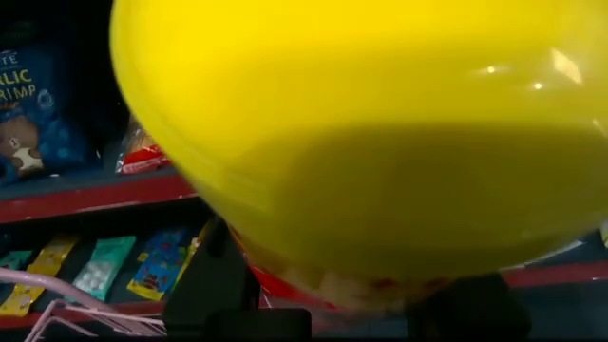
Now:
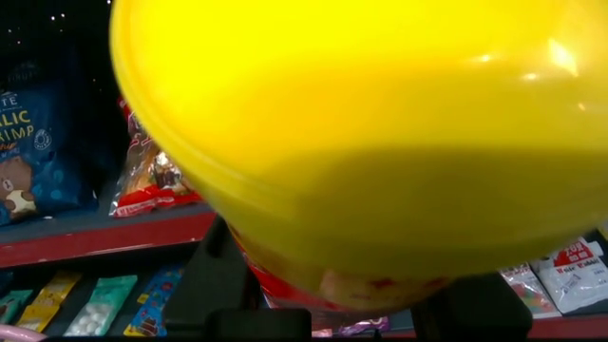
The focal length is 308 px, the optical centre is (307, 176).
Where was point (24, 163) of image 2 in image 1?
[28, 122]
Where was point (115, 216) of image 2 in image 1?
[121, 173]
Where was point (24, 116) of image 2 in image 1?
[25, 75]
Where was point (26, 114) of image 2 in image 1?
[27, 73]
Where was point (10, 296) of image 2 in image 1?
[11, 256]
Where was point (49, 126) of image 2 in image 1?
[52, 87]
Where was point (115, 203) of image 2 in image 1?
[120, 162]
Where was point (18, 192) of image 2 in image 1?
[25, 150]
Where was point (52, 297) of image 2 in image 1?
[53, 257]
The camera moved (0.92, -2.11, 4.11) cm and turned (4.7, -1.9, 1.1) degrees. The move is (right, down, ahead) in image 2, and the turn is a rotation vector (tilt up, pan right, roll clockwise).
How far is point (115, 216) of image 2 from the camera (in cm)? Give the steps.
In image 1: (121, 173)
Lens distortion: small
Corrected for the turn = (121, 173) rotated by (-4.7, 1.9, -1.1) degrees = (134, 202)
Disparity in x = 134 − 115 = 19 px
Pixels from centre = 134 − 307 = -173 px
Depth = (focal length × move right − pixels from centre × move ahead) / disparity = (308 × 0.92 − (-173) × 4.11) / 19 = (283.36 − (-711.03)) / 19 = 994.39 / 19 = 52.3 cm
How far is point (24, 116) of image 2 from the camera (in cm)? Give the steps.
In image 1: (25, 75)
Lens distortion: small
Corrected for the turn = (25, 75) rotated by (-4.7, 1.9, -1.1) degrees = (48, 110)
Disparity in x = 48 − 24 = 24 px
Pixels from centre = 48 − 307 = -259 px
Depth = (focal length × move right − pixels from centre × move ahead) / disparity = (308 × 0.92 − (-259) × 4.11) / 24 = (283.36 − (-1064.49)) / 24 = 1347.85 / 24 = 56.2 cm
